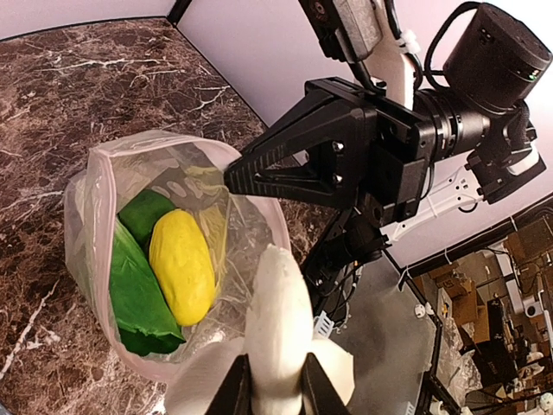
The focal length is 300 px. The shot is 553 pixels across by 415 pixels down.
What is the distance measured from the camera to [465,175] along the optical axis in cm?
41.4

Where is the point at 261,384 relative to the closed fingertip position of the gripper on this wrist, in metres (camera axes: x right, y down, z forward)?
(-0.005, -0.003, -0.017)

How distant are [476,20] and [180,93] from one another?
0.560 meters

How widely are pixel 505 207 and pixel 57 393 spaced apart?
0.896m

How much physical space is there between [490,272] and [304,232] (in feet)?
14.253

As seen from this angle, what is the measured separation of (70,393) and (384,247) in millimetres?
534

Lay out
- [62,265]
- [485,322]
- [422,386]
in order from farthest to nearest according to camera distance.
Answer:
1. [485,322]
2. [422,386]
3. [62,265]

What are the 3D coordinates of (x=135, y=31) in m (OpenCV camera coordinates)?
(-0.319, -0.422, 0.571)

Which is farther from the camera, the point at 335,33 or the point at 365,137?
the point at 365,137

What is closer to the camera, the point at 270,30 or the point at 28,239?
the point at 28,239

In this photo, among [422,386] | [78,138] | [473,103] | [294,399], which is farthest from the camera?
[422,386]

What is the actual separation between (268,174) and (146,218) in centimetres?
19.3

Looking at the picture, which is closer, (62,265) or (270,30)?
(62,265)

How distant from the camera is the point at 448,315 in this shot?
268.7 cm

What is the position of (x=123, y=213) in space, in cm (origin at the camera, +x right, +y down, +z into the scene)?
(-16.4, 0.6, 30.5)

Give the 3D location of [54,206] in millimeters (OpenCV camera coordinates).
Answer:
(-284, -3, 323)

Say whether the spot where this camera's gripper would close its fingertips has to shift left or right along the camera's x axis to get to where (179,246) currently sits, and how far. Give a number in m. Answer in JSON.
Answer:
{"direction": "left", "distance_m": 0.090}

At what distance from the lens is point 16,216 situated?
0.281 metres

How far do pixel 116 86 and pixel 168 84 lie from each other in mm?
122

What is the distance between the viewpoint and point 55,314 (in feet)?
0.884

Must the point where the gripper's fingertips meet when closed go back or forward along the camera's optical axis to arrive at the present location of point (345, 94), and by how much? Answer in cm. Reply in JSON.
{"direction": "forward", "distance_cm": 6.9}

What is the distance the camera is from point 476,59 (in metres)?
0.133

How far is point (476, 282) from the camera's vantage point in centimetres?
317.7

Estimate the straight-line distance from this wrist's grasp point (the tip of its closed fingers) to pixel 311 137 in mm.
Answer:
109

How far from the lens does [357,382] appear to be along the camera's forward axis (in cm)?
50.1

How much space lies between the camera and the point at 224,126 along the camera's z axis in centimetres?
60.8

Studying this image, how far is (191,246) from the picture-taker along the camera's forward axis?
0.283 m
